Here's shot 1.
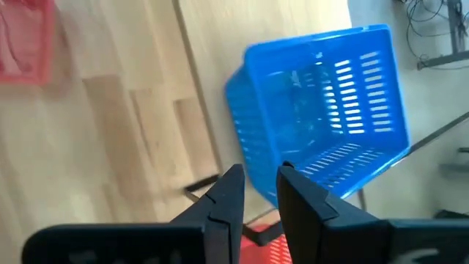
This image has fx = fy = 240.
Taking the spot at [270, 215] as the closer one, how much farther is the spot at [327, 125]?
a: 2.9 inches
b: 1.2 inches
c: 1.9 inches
c

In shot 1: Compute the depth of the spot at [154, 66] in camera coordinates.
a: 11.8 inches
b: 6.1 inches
a

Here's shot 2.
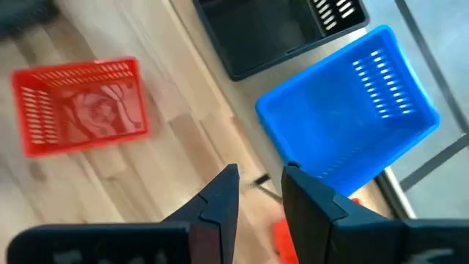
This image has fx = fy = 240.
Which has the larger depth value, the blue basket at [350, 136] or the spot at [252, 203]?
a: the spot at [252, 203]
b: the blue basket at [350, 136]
a

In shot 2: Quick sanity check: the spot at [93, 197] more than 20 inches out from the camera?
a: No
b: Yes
a

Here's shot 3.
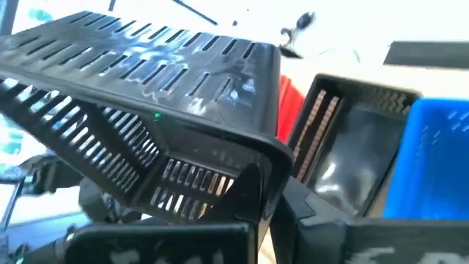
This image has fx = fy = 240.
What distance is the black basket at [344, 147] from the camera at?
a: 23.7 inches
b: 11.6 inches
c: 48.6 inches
b

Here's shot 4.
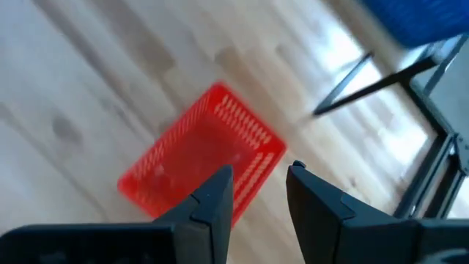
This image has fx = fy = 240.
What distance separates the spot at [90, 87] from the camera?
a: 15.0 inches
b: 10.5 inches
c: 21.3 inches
b

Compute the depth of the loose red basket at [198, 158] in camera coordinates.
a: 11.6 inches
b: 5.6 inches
a

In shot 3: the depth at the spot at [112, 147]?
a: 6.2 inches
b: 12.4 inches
a

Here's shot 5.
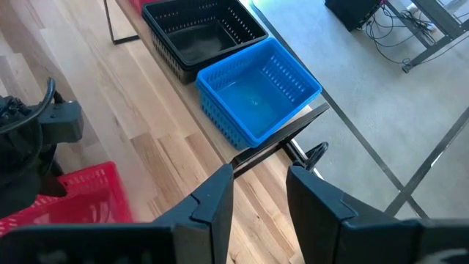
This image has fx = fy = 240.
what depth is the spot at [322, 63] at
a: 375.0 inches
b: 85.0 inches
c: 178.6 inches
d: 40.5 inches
b

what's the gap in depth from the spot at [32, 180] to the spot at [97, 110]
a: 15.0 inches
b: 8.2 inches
b

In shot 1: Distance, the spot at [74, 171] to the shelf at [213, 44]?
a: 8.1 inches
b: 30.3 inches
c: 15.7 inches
a

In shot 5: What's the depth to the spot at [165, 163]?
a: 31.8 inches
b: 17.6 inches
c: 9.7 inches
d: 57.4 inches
b

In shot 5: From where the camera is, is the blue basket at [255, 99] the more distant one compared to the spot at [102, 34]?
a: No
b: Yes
a

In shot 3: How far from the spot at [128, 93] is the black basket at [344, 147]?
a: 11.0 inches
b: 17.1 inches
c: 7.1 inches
a

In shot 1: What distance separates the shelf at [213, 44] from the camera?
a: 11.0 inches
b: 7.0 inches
b

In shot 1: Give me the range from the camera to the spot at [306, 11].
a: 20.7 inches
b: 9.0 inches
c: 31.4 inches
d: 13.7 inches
b

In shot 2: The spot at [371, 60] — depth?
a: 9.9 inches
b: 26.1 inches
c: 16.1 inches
a

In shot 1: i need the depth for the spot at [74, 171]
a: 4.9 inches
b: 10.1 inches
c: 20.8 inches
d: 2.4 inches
b

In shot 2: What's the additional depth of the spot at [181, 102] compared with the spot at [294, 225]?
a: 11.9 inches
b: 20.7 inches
a

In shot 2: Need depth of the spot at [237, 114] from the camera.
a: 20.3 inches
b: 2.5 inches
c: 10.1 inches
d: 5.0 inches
c

